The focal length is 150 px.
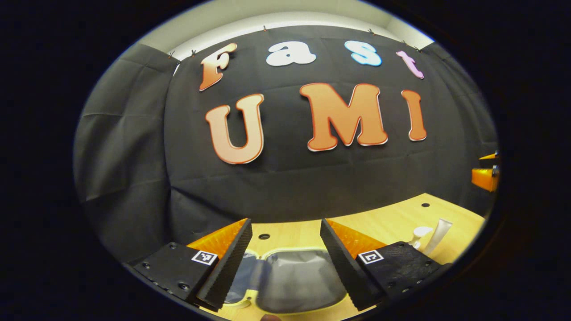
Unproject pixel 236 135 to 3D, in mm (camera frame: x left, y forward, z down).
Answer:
(214, 595, -142)

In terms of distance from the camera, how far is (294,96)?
0.526 m

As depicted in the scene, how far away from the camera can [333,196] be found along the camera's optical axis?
62.8 centimetres

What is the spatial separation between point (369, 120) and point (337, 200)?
1.459 ft

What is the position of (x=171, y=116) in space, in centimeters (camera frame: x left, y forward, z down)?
(66.3, 59.5, -31.2)

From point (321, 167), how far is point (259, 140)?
0.292 metres

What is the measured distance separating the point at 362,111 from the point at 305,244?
0.706 m

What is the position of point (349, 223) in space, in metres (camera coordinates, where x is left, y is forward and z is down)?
(-0.336, 0.620, 0.348)

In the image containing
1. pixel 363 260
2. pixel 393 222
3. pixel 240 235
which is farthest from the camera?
pixel 393 222

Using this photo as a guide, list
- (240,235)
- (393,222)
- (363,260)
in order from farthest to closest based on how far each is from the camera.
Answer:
(393,222), (240,235), (363,260)

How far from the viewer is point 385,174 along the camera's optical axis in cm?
58.5

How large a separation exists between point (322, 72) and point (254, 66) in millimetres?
308

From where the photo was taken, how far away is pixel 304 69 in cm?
49.5

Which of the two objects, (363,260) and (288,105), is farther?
(288,105)

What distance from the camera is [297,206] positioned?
2.152ft

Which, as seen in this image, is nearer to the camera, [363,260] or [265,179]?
[363,260]

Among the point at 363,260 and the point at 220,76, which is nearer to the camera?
the point at 363,260

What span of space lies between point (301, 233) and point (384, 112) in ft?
2.568

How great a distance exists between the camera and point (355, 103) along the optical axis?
1.669 feet

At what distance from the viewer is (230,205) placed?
68.4cm

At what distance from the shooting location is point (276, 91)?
0.525 meters

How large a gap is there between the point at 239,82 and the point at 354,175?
721 mm

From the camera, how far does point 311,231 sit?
24.71 inches
